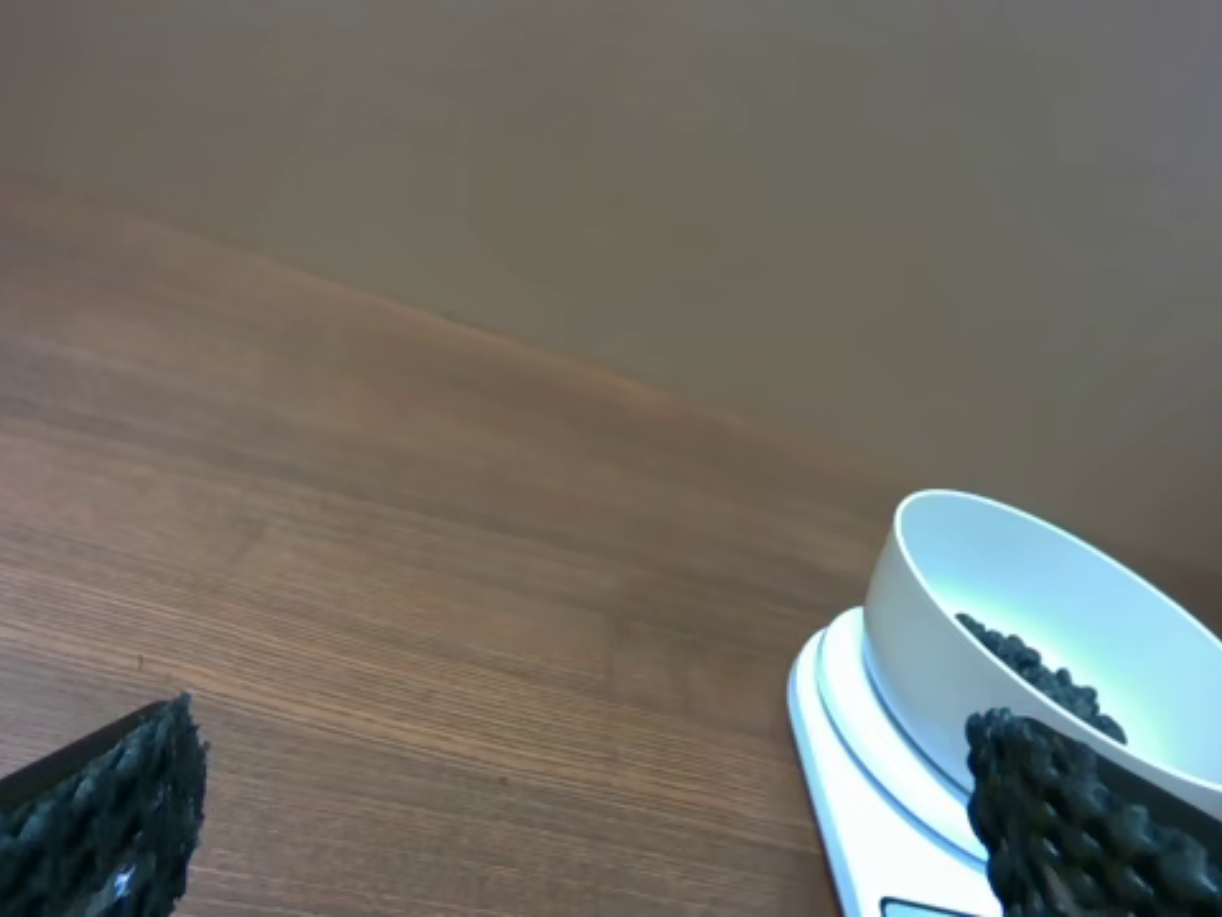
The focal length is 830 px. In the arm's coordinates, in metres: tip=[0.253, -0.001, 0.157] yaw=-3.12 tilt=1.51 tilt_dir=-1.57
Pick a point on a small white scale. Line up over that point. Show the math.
Small white scale: pixel (905, 854)
Spot straight below the gripper: below the picture
Error right in the picture ≈ 0.169 m
Error up in the picture ≈ 0.122 m
Picture right, in the arm's axes = (cos(yaw), sin(yaw)) = (cos(-3.12), sin(-3.12)) = (-1.000, -0.022)
Picture up, in the arm's axes = (-sin(yaw), cos(yaw)) = (0.022, -1.000)
Move = error right × picture right + error up × picture up = 0.169 × (-1.000, -0.022) + 0.122 × (0.022, -1.000) = (-0.166, -0.126) m
New position = tip + move = (0.253, -0.001) + (-0.166, -0.126) = (0.087, -0.127) m
Distance to move = √((-0.166)² + (-0.126)²) = 0.208 m
Lined up before moving (within 0.02 m)? 0.208 ≥ 0.02, so no
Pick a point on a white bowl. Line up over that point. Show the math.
White bowl: pixel (978, 561)
Spot straight below the gripper: below the picture
Error right in the picture ≈ 0.229 m
Error up in the picture ≈ 0.260 m
Picture right, in the arm's axes = (cos(yaw), sin(yaw)) = (cos(-3.12), sin(-3.12)) = (-1.000, -0.022)
Picture up, in the arm's axes = (-sin(yaw), cos(yaw)) = (0.022, -1.000)
Move = error right × picture right + error up × picture up = 0.229 × (-1.000, -0.022) + 0.260 × (0.022, -1.000) = (-0.223, -0.265) m
New position = tip + move = (0.253, -0.001) + (-0.223, -0.265) = (0.030, -0.266) m
Distance to move = √((-0.223)² + (-0.265)²) = 0.346 m
Lined up before moving (within 0.02 m)? 0.346 ≥ 0.02, so no
